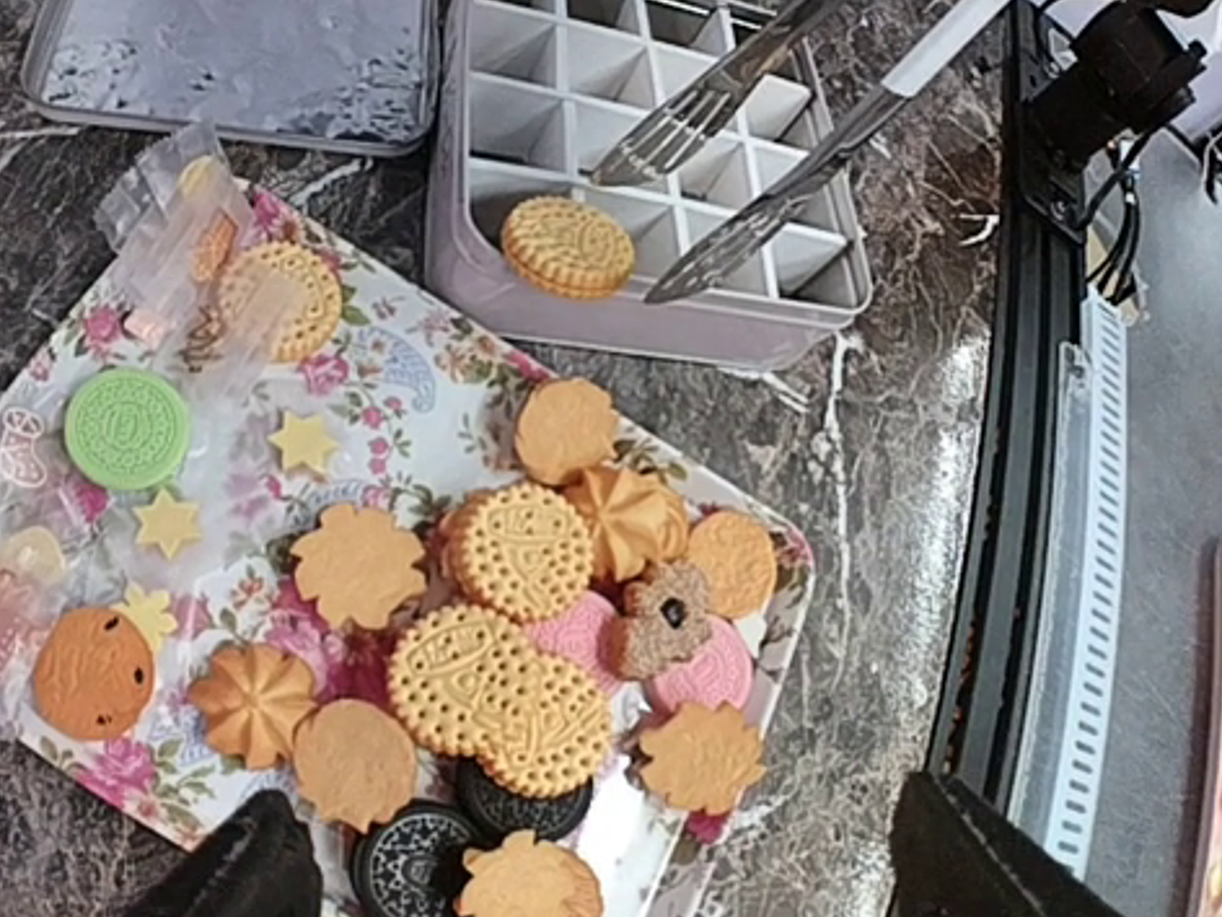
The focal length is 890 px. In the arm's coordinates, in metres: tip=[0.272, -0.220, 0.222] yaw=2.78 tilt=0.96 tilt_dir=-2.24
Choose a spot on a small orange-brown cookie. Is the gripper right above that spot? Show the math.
Small orange-brown cookie: at (534, 902)
Going straight down, the gripper lands at: (373, 805)
Error right in the image ≈ 0.053 m
Error up in the image ≈ -0.031 m
Image right, in the arm's axes = (cos(yaw), sin(yaw)) = (cos(2.78), sin(2.78)) = (-0.935, 0.354)
Image up, in the arm's axes = (-sin(yaw), cos(yaw)) = (-0.354, -0.935)
Move = error right × image right + error up × image up = 0.053 × (-0.935, 0.354) + (-0.031) × (-0.354, -0.935) = (-0.039, 0.048) m
Goal = tip + move = (0.272, -0.220) + (-0.039, 0.048) = (0.233, -0.172) m
Distance to move = √((-0.039)² + 0.048²) = 0.062 m
Lined up (within 0.02 m)? 0.062 ≥ 0.02, so no
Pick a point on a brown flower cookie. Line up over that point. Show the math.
Brown flower cookie: at (97, 669)
Going straight down, the gripper lands at: (373, 805)
Error right in the image ≈ -0.090 m
Error up in the image ≈ 0.033 m
Image right, in the arm's axes = (cos(yaw), sin(yaw)) = (cos(2.78), sin(2.78)) = (-0.935, 0.354)
Image up, in the arm's axes = (-sin(yaw), cos(yaw)) = (-0.354, -0.935)
Move = error right × image right + error up × image up = -0.090 × (-0.935, 0.354) + 0.033 × (-0.354, -0.935) = (0.072, -0.063) m
Goal = tip + move = (0.272, -0.220) + (0.072, -0.063) = (0.344, -0.283) m
Distance to move = √(0.072² + (-0.063)²) = 0.096 m
Lined up already (within 0.02 m)? 0.096 ≥ 0.02, so no
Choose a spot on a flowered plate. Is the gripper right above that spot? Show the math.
Flowered plate: at (418, 392)
Going straight down, the gripper lands at: (373, 805)
Error right in the image ≈ 0.012 m
Error up in the image ≈ 0.150 m
Image right, in the arm's axes = (cos(yaw), sin(yaw)) = (cos(2.78), sin(2.78)) = (-0.935, 0.354)
Image up, in the arm's axes = (-sin(yaw), cos(yaw)) = (-0.354, -0.935)
Move = error right × image right + error up × image up = 0.012 × (-0.935, 0.354) + 0.150 × (-0.354, -0.935) = (-0.064, -0.136) m
Goal = tip + move = (0.272, -0.220) + (-0.064, -0.136) = (0.208, -0.356) m
Distance to move = √((-0.064)² + (-0.136)²) = 0.150 m
Lined up (within 0.02 m)? 0.150 ≥ 0.02, so no
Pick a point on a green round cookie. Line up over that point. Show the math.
Green round cookie: at (125, 418)
Going straight down, the gripper lands at: (373, 805)
Error right in the image ≈ -0.093 m
Error up in the image ≈ 0.119 m
Image right, in the arm's axes = (cos(yaw), sin(yaw)) = (cos(2.78), sin(2.78)) = (-0.935, 0.354)
Image up, in the arm's axes = (-sin(yaw), cos(yaw)) = (-0.354, -0.935)
Move = error right × image right + error up × image up = -0.093 × (-0.935, 0.354) + 0.119 × (-0.354, -0.935) = (0.045, -0.144) m
Goal = tip + move = (0.272, -0.220) + (0.045, -0.144) = (0.317, -0.364) m
Distance to move = √(0.045² + (-0.144)²) = 0.151 m
Lined up already (within 0.02 m)? 0.151 ≥ 0.02, so no
